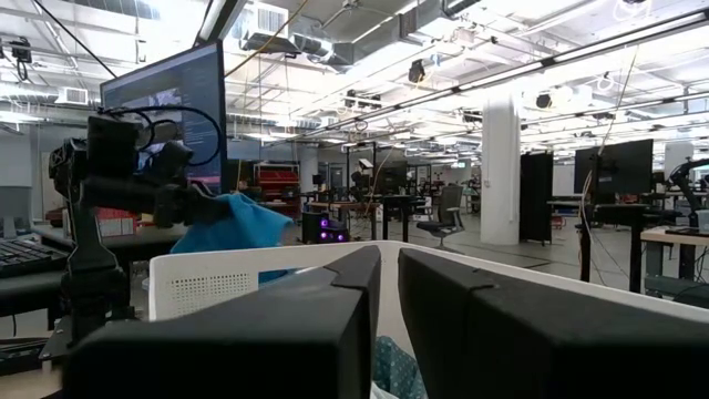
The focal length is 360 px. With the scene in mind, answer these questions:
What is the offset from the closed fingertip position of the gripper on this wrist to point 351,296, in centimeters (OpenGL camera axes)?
(-1.1, 0.3, 4.9)

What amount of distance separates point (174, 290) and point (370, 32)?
454.5cm

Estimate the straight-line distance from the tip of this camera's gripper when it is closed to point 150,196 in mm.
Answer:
495

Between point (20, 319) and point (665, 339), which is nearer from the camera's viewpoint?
point (665, 339)

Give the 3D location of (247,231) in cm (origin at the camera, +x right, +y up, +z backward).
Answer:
(-15.7, -4.4, -52.7)

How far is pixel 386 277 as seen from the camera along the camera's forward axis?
18.31 inches

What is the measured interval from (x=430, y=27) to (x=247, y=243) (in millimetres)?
4069

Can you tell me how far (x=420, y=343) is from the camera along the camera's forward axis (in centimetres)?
8.8

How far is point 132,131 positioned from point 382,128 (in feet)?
18.423

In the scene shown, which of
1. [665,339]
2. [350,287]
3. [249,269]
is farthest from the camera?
[249,269]

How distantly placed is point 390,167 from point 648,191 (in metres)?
3.002

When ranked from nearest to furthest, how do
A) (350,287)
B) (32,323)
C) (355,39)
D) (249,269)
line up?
(350,287) → (249,269) → (32,323) → (355,39)

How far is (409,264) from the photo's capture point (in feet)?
0.323

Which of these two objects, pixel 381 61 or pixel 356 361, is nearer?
pixel 356 361

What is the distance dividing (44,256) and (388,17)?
4.009m

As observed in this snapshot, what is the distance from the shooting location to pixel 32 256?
3.104 feet

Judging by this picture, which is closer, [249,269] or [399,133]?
[249,269]

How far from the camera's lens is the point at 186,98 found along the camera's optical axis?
1.063 m

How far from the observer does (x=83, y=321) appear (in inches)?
23.12

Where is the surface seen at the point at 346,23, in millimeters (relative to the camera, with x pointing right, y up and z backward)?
(-102, 2067, -4172)

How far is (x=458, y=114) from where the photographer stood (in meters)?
5.973

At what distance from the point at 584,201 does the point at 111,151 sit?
3.386m

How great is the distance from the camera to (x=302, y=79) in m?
5.481

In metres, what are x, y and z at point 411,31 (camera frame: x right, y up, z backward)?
(0.619, 1.855, -3.915)

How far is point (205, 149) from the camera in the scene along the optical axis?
103.0 centimetres

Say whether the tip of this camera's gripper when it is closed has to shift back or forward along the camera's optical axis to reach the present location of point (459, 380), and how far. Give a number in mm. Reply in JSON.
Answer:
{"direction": "back", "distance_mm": 49}

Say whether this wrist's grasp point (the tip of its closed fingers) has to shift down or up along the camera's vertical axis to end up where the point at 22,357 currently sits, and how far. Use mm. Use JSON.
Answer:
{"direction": "down", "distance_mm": 229}
